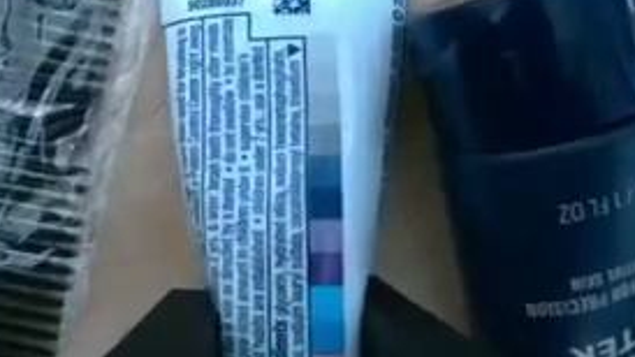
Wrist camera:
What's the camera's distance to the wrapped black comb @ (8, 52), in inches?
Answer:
Roughly 3.7in from the viewpoint.
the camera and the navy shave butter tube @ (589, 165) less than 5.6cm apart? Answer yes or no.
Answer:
No
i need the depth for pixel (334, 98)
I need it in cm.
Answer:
The depth is 9.3cm.
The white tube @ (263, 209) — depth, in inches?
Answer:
3.6in, roughly.
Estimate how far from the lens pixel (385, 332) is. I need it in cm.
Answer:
Pixel (385, 332) sits about 8.9cm away.
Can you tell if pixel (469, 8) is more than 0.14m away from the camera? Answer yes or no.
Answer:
No
